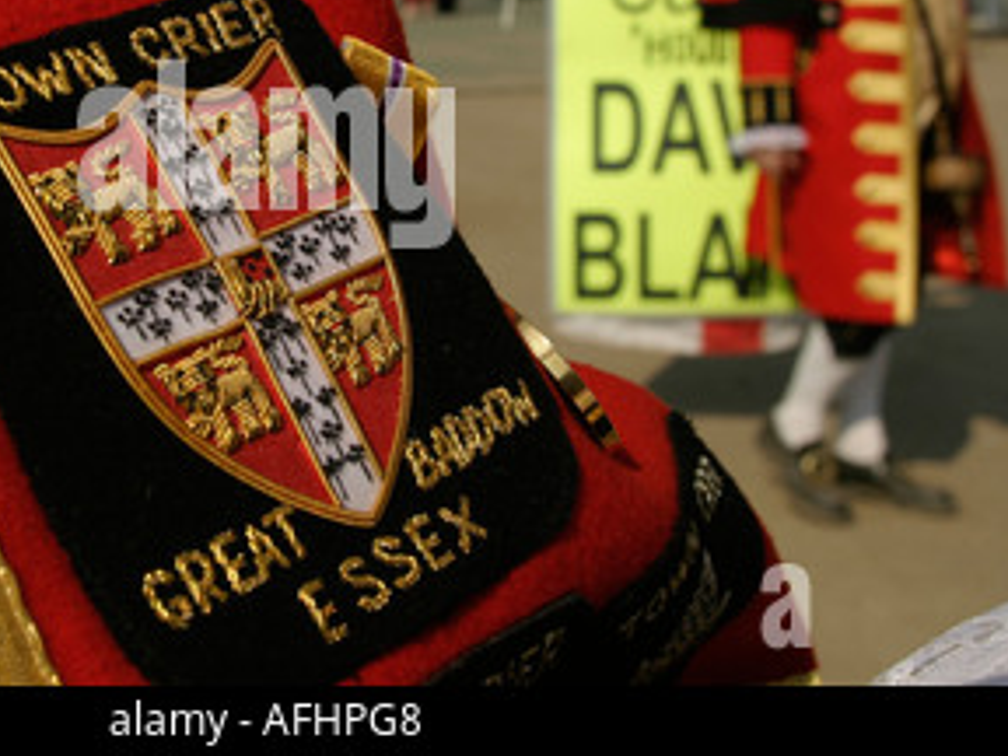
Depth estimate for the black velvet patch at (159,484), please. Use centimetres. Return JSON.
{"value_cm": 28.7}
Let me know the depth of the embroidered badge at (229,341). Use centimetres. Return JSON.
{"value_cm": 30.1}
